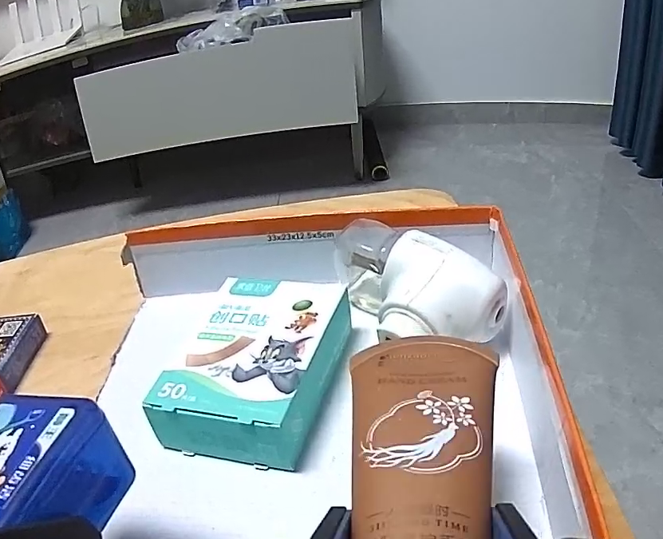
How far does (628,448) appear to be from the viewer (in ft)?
2.265

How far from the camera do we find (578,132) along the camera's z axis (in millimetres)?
1668

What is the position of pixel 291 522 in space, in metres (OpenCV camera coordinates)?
(-0.018, 0.101, 0.226)

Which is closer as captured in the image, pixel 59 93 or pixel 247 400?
pixel 247 400

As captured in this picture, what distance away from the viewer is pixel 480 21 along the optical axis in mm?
1560

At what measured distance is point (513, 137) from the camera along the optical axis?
1.636 metres

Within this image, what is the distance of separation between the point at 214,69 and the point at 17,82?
1.890 ft

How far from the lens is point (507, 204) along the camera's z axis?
4.256 ft

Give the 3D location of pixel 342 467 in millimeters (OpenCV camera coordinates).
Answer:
(4, 84, 247)

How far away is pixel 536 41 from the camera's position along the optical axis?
157.9 centimetres

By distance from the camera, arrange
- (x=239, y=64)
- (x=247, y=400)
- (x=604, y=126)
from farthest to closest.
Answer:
(x=604, y=126) > (x=239, y=64) > (x=247, y=400)

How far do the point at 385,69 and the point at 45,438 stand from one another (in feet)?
5.412

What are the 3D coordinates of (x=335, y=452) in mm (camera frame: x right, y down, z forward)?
(1, 80, 254)

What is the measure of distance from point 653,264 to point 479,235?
89.3cm

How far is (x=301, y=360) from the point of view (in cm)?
26.1

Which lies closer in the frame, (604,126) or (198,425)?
(198,425)

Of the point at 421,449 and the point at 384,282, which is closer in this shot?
the point at 421,449

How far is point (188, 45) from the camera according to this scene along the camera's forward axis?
3.952 ft

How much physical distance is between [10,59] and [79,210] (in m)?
0.488

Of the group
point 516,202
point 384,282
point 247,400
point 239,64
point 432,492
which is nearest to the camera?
point 432,492

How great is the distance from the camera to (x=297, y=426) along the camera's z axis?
246 millimetres

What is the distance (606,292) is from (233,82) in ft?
2.774

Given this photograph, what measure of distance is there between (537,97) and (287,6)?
846mm
